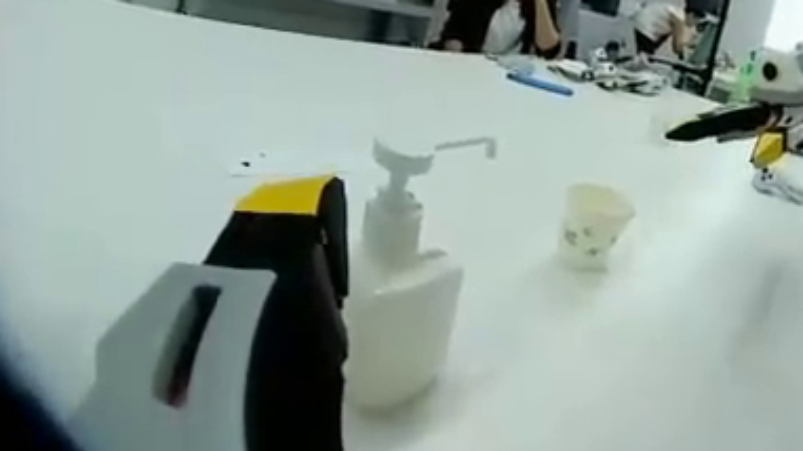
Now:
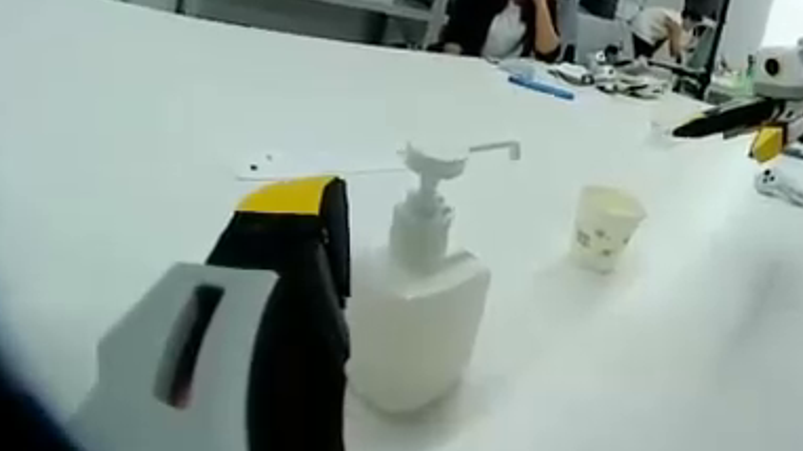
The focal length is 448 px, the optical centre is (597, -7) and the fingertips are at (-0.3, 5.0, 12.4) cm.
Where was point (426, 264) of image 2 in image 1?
[399, 261]
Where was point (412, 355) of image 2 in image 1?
[384, 350]
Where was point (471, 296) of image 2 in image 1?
[443, 292]
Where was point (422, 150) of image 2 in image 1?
[389, 146]
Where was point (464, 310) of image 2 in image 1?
[438, 307]
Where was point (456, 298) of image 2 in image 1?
[428, 294]
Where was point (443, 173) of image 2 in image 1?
[411, 170]
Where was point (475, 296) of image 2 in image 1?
[448, 292]
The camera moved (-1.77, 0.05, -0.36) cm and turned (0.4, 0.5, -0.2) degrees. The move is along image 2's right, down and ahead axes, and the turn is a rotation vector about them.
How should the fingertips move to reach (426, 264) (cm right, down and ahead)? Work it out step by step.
Match in image 1: (399, 261)
Lens distortion: too large to triangulate
Depth by eye: about 18.6 cm
Right of the camera: about -8.8 cm
Down from the camera: about 13.9 cm
From the fingertips = (right, down, depth) - fingertips = (-8.8, 13.9, 18.6) - (-0.3, 5.0, 12.4) = (-8.5, 8.9, 6.2) cm
Between the fingers? no
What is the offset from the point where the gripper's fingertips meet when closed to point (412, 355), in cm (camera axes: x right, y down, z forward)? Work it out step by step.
Match in image 1: (384, 350)
Lens distortion: too large to triangulate
Depth by eye: about 16.9 cm
Right of the camera: about -10.2 cm
Down from the camera: about 19.9 cm
From the fingertips = (right, down, depth) - fingertips = (-10.2, 19.9, 16.9) - (-0.3, 5.0, 12.4) = (-9.9, 14.9, 4.5) cm
Between the fingers? no
